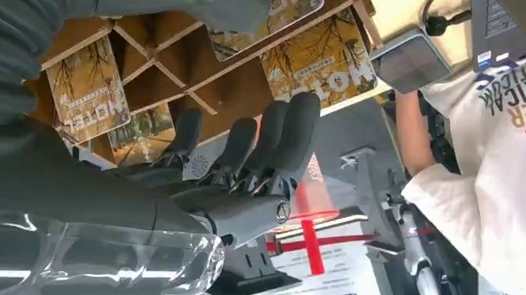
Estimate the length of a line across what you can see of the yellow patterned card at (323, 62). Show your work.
True span ≈ 5.4 cm
Endpoints: (270, 84), (364, 47)
Span in pixels = √((364 − 270)² + (84 − 47)²) = 101 px
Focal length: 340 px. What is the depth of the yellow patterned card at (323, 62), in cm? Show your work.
Distance from the camera = focal length × true span ÷ span in pixels = 340 × 5.4 ÷ 101 = 18.2 cm
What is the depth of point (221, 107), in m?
0.218
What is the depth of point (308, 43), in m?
0.182
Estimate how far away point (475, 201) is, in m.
0.748
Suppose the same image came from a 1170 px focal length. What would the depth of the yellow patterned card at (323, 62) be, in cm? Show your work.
Distance from the camera = focal length × true span ÷ span in pixels = 1170 × 5.4 ÷ 101 = 62.6 cm
